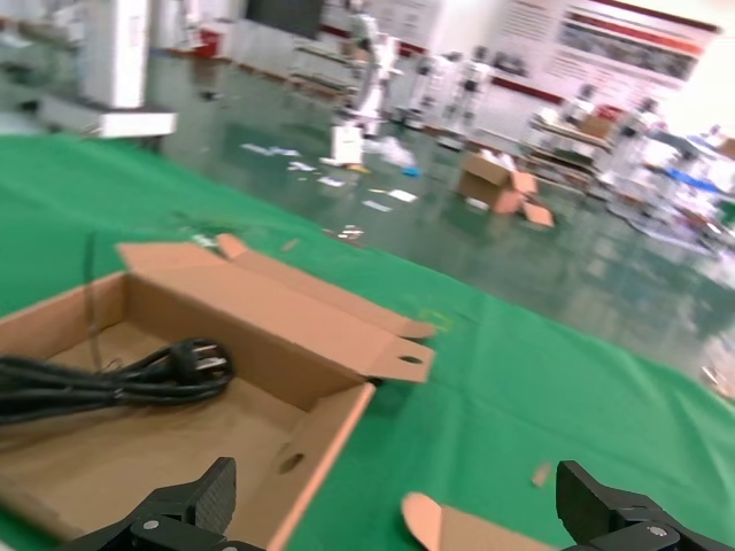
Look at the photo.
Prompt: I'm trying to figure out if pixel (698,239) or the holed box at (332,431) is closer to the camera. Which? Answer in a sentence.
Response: When pixel (698,239) and the holed box at (332,431) are compared by distance to the camera, the closer is the holed box at (332,431).

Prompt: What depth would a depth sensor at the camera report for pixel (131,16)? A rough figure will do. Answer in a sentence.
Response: The range from the camera to pixel (131,16) is 8 ft.

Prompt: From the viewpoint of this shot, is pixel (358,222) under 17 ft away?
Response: yes

